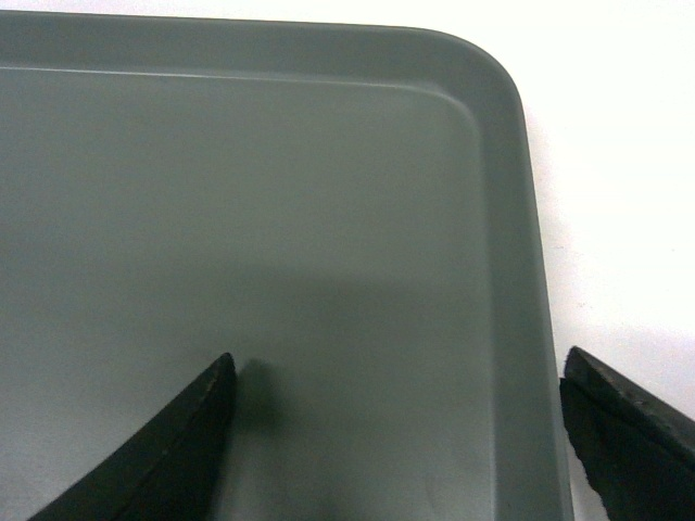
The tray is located two inches from the end effector's fingertips.
